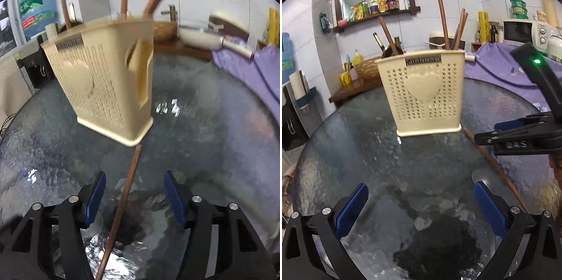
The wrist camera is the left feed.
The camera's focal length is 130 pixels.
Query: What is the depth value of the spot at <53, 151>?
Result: 193 millimetres
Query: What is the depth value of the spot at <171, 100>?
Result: 252 millimetres
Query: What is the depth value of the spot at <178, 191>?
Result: 86 millimetres
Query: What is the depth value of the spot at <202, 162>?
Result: 165 millimetres
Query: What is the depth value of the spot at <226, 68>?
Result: 492 millimetres
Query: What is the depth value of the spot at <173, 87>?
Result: 284 millimetres
